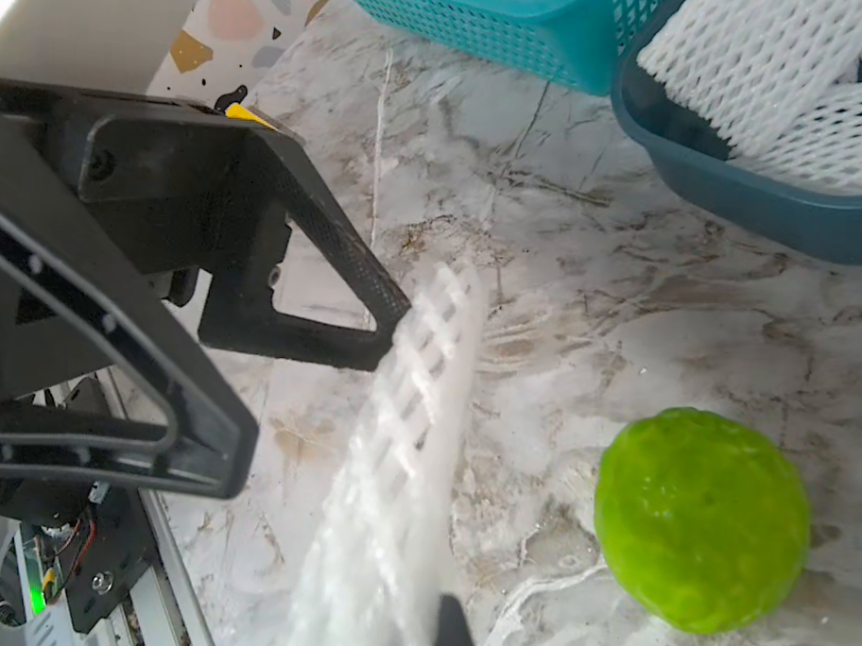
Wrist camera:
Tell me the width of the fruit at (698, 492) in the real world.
7.2 cm
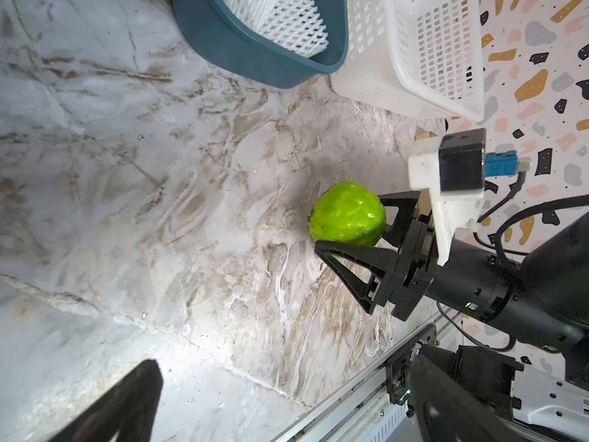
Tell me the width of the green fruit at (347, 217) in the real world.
7.0 cm
